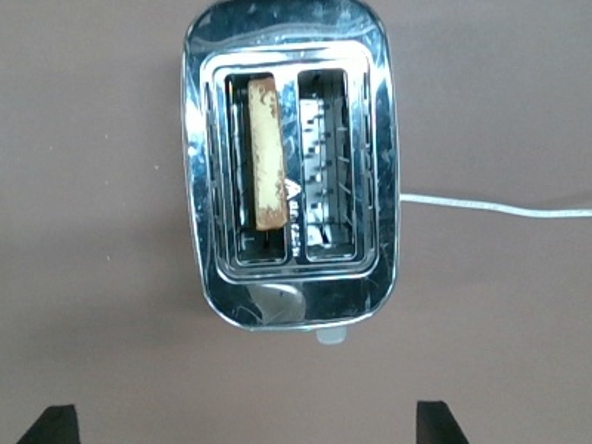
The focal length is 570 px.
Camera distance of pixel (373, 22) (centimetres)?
About 40.1 centimetres from the camera.

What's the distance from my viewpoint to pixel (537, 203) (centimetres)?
60.0 centimetres.

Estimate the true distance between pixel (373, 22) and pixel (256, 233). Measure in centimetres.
Around 17.5 centimetres, point to point.

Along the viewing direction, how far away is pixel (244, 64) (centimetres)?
Depth: 40.0 centimetres.

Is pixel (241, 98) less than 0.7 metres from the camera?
yes

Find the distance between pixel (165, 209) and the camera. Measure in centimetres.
I'd estimate 59.5 centimetres.

